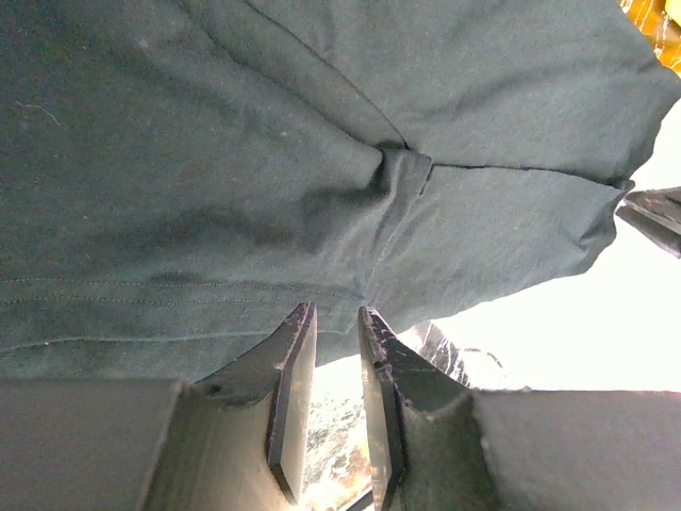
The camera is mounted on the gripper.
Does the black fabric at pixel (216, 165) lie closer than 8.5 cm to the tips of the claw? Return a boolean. True
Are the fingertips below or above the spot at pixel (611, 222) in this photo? Below
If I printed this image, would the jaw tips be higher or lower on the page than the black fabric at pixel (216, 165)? Lower
